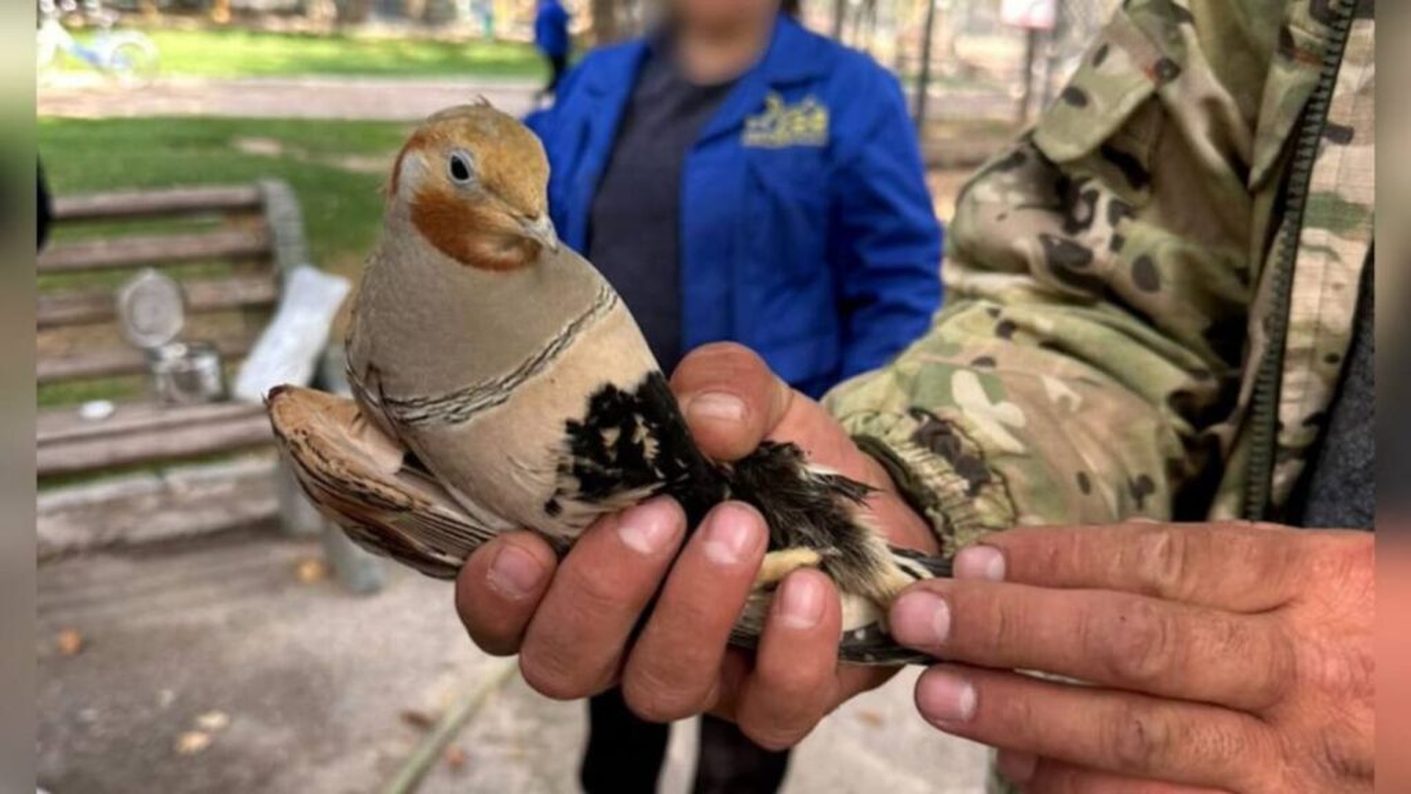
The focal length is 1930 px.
What is the Euclidean distance between the spot at column 398, row 297 and the bird @ column 542, row 396 (mm)? Use a full sentence.

In the real scene, the spot at column 398, row 297 and the bird @ column 542, row 396 are separated by 50 millimeters, point to point.

Compute the depth of the bird in camera coordinates. Answer in mm. Use a full sentence.

As far as I can tell, the bird is 556 millimeters from the camera.

Guess how far the spot at column 1351, row 124 is from the lens. Answer in mm. Use a full sentence.

The spot at column 1351, row 124 is at a depth of 617 millimeters.

